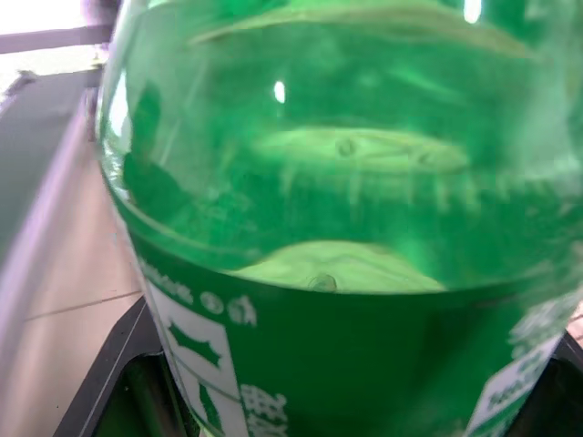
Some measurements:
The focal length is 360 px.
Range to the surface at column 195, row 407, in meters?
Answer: 0.060
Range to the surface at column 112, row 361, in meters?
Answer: 0.059
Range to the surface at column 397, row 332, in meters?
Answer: 0.044
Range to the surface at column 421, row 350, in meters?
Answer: 0.045
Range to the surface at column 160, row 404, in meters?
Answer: 0.064
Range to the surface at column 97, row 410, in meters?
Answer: 0.054
